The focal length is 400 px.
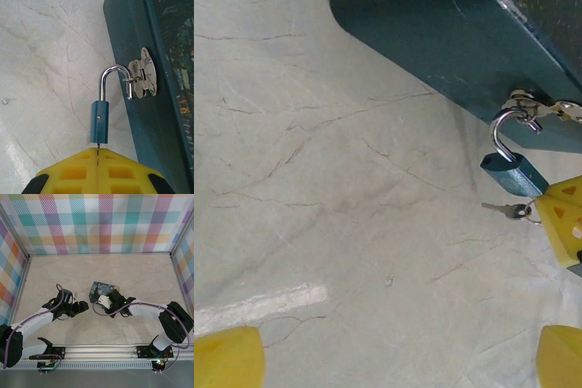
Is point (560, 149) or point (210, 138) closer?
point (210, 138)

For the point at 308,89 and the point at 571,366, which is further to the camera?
the point at 308,89

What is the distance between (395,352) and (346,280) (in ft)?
0.190

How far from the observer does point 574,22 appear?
126 millimetres

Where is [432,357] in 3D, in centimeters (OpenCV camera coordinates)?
(2.6, 9.5, 23.1)

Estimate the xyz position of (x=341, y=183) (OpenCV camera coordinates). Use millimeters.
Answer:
(-20, -4, 169)

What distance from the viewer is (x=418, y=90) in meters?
0.189

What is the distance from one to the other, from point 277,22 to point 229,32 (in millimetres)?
17

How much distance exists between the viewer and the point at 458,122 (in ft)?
0.692

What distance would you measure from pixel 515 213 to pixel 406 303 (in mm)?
103

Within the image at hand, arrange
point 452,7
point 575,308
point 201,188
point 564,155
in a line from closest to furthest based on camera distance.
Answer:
point 452,7 → point 201,188 → point 564,155 → point 575,308

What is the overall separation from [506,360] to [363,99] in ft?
0.735

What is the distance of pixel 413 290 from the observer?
210mm

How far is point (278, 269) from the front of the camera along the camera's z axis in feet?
0.512

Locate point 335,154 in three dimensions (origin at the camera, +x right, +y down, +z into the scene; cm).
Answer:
(-2.2, -1.6, 16.4)

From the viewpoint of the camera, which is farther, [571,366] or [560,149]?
[560,149]

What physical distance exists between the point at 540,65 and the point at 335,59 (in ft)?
0.251

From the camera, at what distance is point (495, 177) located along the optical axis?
0.198m

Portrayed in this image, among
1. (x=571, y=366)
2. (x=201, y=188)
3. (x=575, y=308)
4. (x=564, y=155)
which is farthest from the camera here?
(x=575, y=308)

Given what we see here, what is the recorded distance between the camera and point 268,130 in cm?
14.4

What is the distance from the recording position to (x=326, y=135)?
16.0 centimetres

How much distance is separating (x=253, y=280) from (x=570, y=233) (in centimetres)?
14.0

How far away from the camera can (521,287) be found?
286 mm
